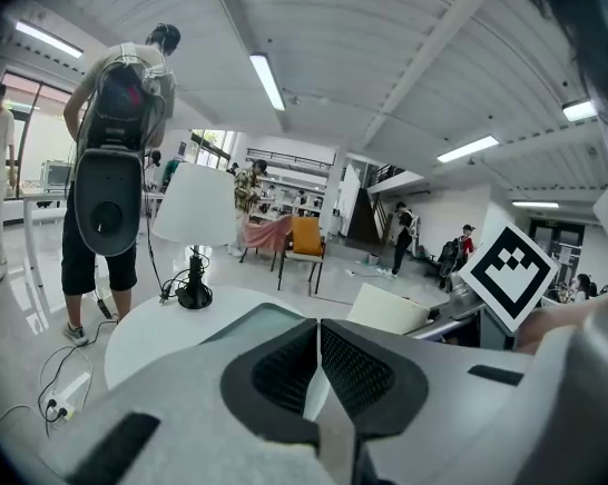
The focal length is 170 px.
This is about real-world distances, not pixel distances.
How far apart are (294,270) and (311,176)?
7.366 feet

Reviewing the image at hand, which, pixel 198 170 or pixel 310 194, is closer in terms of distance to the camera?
pixel 198 170

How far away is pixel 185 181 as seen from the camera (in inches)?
12.22

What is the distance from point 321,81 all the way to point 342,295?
2995 mm

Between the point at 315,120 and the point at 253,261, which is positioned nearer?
the point at 253,261

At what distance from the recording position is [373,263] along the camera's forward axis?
3.832 m

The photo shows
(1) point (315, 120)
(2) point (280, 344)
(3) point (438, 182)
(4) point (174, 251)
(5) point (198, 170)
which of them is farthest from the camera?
(3) point (438, 182)

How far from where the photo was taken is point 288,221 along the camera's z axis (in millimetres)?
2142

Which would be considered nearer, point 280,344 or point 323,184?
point 280,344

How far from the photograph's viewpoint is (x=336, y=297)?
6.519ft

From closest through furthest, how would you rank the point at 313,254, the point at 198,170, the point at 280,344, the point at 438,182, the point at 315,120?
the point at 280,344 < the point at 198,170 < the point at 313,254 < the point at 315,120 < the point at 438,182

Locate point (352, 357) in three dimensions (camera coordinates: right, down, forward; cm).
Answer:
(2.3, 5.7, 7.2)

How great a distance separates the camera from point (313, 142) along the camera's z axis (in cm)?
349.6

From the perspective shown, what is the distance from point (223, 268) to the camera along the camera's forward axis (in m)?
2.099

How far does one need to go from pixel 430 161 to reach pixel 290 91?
10.963 feet

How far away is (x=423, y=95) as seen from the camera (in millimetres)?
1418

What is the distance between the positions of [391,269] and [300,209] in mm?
2429

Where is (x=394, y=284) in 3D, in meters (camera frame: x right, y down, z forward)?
(1.659, 0.783, 2.806)

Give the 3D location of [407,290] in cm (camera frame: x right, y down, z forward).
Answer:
(177.6, 85.9, 257.1)

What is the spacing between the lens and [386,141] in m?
2.971

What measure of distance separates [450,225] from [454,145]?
2400 mm

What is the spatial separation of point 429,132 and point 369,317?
11.131ft

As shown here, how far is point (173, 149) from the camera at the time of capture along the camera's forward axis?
386.7 centimetres
